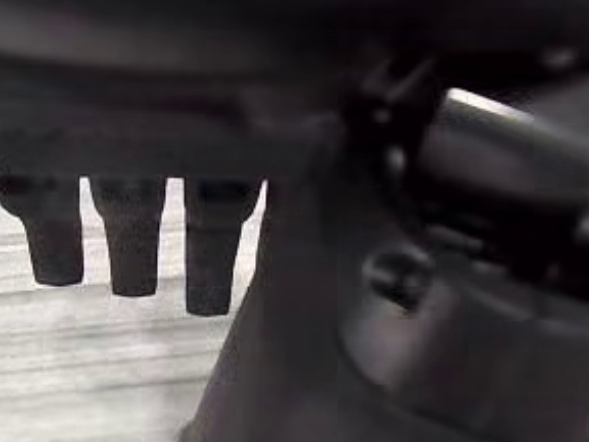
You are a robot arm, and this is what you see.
Depth of the spot at pixel (68,346) from the viewer? Tell me briefly. It's about 578 millimeters away.
Need depth of the spot at pixel (424,222) from the camera. Tell me briefly. About 55 millimeters from the camera.
Please report the distance between the lens and the spot at pixel (176,9). Tell me briefly. Approximately 49 millimeters.
Is the spot at pixel (66,258) farther from the camera than the spot at pixel (354,279)? Return a boolean. true
I'd like the distance from the camera to the spot at pixel (123,41). Tell me briefly. Depth: 51 millimeters.
Quick one: depth of the spot at pixel (426,115)? Tell me briefly. Approximately 55 millimeters.
